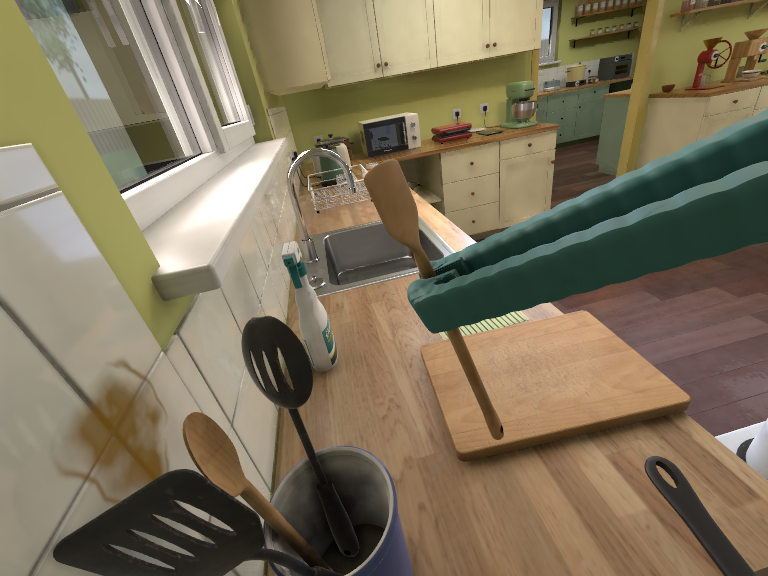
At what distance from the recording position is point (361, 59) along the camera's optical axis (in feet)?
8.61

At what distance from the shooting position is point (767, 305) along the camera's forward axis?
6.349 ft

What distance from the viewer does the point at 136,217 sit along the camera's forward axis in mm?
492

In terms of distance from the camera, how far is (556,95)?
5.58 m

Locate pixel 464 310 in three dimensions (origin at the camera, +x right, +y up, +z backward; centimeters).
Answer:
(6.0, -1.7, -25.2)

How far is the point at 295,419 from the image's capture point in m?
0.33

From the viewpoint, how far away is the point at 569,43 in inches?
228.95

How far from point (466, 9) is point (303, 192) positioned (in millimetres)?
1950

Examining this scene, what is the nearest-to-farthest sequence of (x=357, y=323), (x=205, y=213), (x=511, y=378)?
(x=205, y=213) < (x=511, y=378) < (x=357, y=323)

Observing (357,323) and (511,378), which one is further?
(357,323)

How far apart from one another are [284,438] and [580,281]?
542 millimetres

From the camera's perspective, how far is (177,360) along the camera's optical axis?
0.34 m

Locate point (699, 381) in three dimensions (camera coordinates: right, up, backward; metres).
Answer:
(1.468, -0.435, -1.586)

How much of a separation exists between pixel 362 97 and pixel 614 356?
309.4 centimetres

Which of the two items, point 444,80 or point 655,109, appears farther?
point 655,109

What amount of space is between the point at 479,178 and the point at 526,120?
64.9 cm

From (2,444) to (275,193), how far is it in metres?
1.17

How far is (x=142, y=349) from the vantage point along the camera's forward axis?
0.29 metres

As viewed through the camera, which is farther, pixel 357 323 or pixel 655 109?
pixel 655 109

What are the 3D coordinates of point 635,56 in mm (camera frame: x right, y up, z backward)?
(4520, 4160, -6129)

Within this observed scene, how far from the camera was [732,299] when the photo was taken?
202.4 cm

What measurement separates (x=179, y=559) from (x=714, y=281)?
300.9cm

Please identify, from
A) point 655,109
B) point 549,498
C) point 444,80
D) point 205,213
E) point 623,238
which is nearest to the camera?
point 623,238
